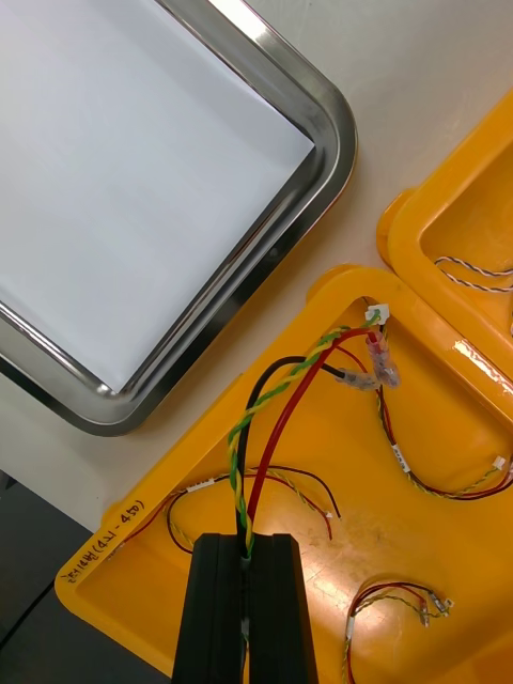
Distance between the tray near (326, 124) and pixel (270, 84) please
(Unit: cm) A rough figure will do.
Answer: roughly 4 centimeters
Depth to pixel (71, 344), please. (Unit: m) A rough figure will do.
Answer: Its depth is about 0.30 meters.
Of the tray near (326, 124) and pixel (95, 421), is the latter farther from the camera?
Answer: yes
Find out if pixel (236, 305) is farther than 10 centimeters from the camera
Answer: yes
